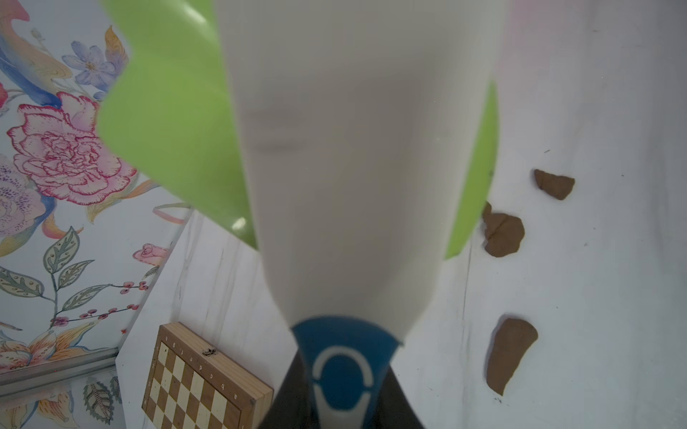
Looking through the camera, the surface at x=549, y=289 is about 17.6cm away.
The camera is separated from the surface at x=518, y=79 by 20.8cm.
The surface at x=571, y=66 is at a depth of 19.0cm.
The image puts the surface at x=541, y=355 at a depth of 17.2cm.
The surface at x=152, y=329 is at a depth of 45.9cm.
